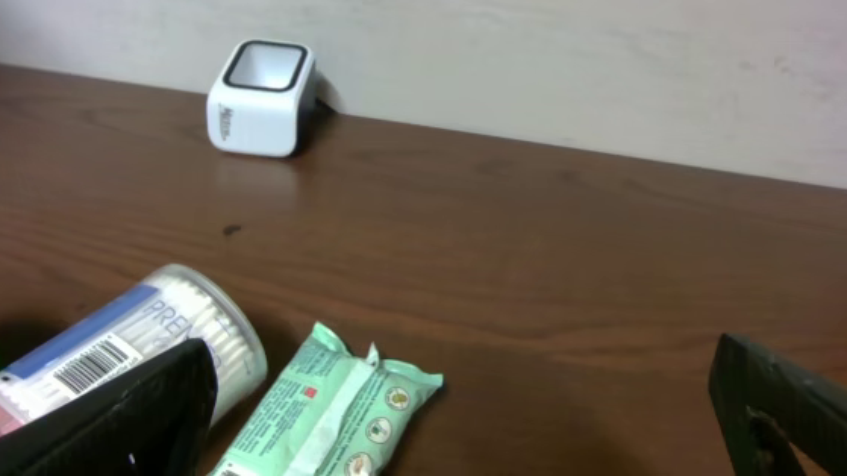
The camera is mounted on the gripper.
What is the Euclidean distance from the gripper fingertips to the green packet at [323, 429]? [centimetres] No need to be exact.

16 centimetres away.

